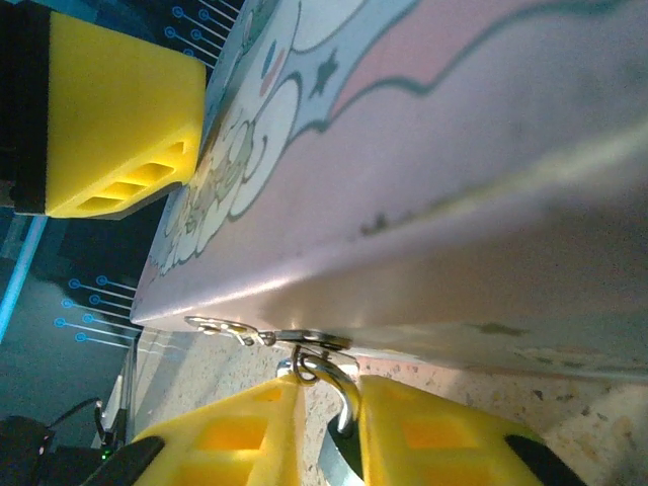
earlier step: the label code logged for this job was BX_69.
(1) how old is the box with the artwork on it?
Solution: can't tell its age from a photo.
(2) Can you tell how far the point at x=259, y=367 is from the camera (cm)?
Solution: 21 cm
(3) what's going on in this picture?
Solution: yellow gripper fingers are down by a padlock hanging from a metal latch on a worn, pale pinkish box with cartoon-style artwork, with another yellow gripper part at the upper left.
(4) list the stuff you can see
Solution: yellow gripper fingers, decorated box, metal latch, padlock, speckled surface
(5) Guess how far the padlock near x=351, y=397 is from the lens. (in cm)
Solution: 9 cm
(6) Which one is closer to the lens, the point at x=175, y=225 or the point at x=41, y=316, in this image?
Solution: the point at x=175, y=225
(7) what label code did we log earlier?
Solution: the label code logged earlier was BX_69.
